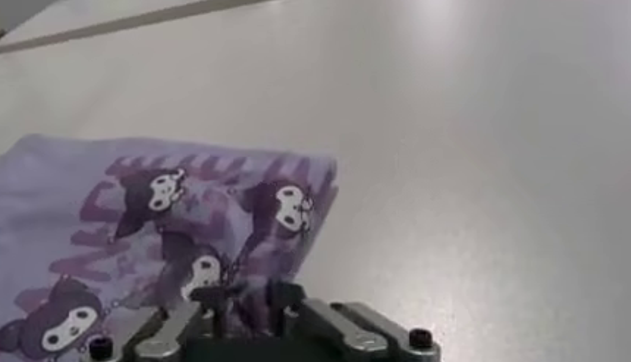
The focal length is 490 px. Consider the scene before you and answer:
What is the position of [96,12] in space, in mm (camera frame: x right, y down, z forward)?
(-345, -264, 749)

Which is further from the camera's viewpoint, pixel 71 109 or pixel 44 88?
pixel 44 88

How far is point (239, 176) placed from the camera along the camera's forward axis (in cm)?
28.2

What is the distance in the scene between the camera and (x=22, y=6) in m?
1.685

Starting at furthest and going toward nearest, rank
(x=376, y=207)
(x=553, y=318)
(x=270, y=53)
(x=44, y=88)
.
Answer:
(x=44, y=88)
(x=270, y=53)
(x=376, y=207)
(x=553, y=318)

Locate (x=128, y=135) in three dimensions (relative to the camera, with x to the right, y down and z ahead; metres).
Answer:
(-0.156, -0.038, 0.393)

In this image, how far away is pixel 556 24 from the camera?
1.238ft

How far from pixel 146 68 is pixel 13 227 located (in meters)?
0.258

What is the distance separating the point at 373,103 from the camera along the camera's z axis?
13.72 inches

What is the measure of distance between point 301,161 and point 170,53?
30.4 centimetres

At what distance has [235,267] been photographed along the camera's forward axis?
232 mm

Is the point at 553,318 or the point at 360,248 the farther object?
the point at 360,248

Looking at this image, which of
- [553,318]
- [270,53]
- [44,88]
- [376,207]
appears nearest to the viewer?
[553,318]

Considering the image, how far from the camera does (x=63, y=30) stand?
0.709m

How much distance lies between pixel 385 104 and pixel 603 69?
0.426 feet

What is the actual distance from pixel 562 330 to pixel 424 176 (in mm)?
110

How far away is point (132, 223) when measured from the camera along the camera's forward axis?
26.8 cm

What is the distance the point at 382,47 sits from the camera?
41.3 centimetres

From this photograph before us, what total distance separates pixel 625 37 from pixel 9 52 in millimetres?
734

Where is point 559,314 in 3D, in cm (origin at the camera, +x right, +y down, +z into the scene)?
(9.4, 5.2, 19.5)

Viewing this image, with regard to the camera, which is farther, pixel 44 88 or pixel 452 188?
pixel 44 88

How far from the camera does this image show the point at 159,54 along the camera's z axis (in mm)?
522

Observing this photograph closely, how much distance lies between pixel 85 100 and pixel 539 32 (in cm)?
40.0
